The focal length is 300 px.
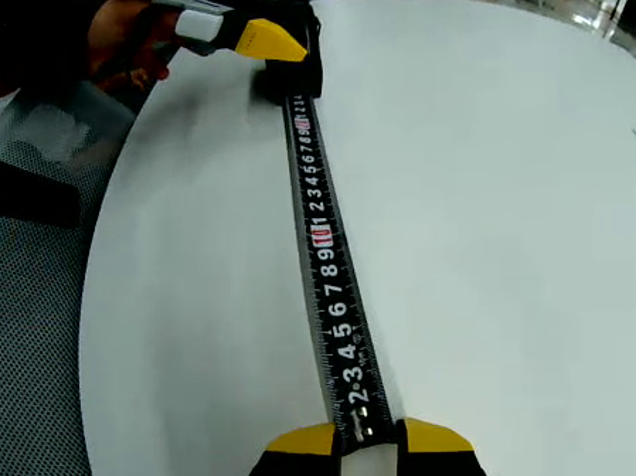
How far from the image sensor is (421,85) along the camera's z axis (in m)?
0.234

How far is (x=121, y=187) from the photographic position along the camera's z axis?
234 millimetres

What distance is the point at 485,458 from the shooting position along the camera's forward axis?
0.096 meters

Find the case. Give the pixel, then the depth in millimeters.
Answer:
(291, 71), 222 millimeters

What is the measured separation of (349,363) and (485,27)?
1.602 ft

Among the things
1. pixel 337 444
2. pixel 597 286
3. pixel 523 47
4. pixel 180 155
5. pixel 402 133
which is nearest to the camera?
pixel 337 444

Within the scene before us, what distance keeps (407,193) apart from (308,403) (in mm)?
130

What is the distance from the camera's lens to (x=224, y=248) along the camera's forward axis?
177 mm

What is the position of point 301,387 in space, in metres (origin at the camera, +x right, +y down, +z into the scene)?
(-0.010, 0.070, 0.130)

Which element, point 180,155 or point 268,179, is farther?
point 180,155

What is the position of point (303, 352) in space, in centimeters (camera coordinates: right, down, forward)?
(-0.8, 5.5, 13.9)

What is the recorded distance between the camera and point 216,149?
0.227 m

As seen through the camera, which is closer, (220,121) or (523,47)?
(220,121)

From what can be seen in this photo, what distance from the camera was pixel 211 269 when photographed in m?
0.171

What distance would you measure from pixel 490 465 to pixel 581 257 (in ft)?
0.459

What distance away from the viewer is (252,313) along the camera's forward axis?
15.3 centimetres

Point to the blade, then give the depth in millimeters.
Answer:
(325, 254), 146 millimeters

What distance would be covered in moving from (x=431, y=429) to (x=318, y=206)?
125 millimetres

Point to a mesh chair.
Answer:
(12, 339)

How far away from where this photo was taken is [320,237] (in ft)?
0.505
